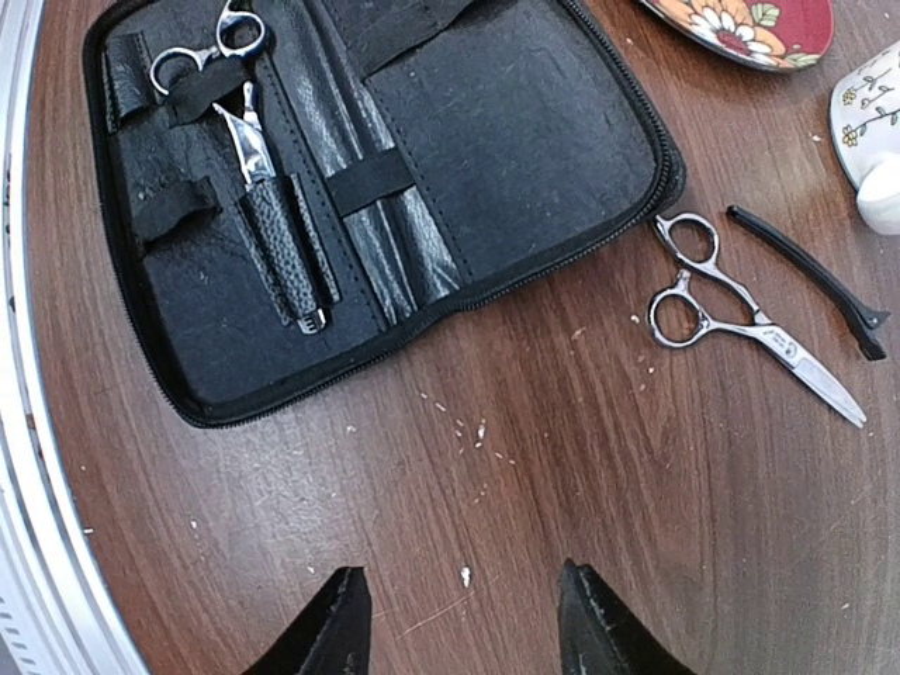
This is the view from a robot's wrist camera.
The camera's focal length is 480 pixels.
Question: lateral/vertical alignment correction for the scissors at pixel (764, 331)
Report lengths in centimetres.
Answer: 13.1 cm right and 1.7 cm up

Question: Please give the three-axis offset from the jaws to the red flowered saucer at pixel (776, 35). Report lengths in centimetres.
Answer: 16.6 cm right, 16.0 cm up and 16.3 cm forward

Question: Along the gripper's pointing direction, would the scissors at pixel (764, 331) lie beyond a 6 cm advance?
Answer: yes

